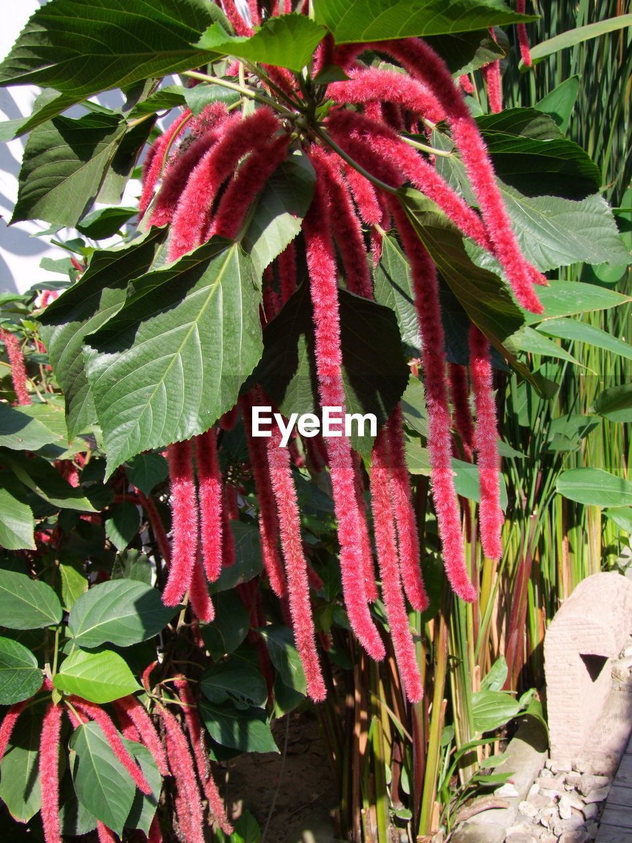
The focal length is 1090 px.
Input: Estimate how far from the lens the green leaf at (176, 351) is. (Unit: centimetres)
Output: 77.1 centimetres.
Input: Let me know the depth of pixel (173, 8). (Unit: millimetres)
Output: It's roughly 738 millimetres from the lens.
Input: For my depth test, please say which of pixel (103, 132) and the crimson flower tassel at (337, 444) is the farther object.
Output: It's pixel (103, 132).
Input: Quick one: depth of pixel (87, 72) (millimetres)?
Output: 761 millimetres, roughly.
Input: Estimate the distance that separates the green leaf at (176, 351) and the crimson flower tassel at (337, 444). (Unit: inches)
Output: About 5.3 inches.
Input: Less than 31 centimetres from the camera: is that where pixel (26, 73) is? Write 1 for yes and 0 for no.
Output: 0
